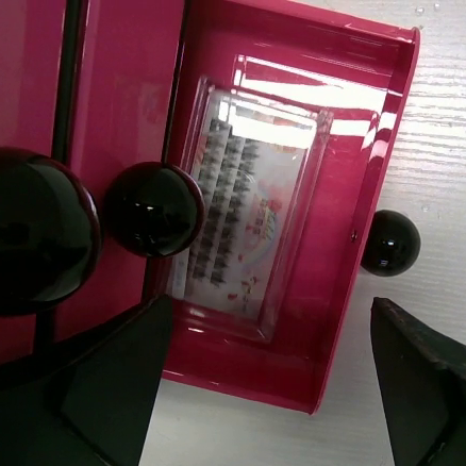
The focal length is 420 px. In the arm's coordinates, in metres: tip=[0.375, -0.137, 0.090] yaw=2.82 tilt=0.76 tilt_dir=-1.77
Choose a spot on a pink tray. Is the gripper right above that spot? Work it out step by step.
Pink tray: pixel (314, 57)
Spot straight below the gripper: (288, 275)
Error right in the picture ≈ 0.013 m
Error up in the picture ≈ 0.104 m
Picture right, in the arm's axes = (cos(yaw), sin(yaw)) = (cos(2.82), sin(2.82)) = (-0.949, 0.316)
Picture up, in the arm's axes = (-sin(yaw), cos(yaw)) = (-0.316, -0.949)
Move = error right × picture right + error up × picture up = 0.013 × (-0.949, 0.316) + 0.104 × (-0.316, -0.949) = (-0.045, -0.095) m
Target = tip + move = (0.375, -0.137) + (-0.045, -0.095) = (0.330, -0.232) m
Length of the move = √((-0.045)² + (-0.095)²) = 0.105 m
Lined up (within 0.02 m)? 0.105 ≥ 0.02, so no
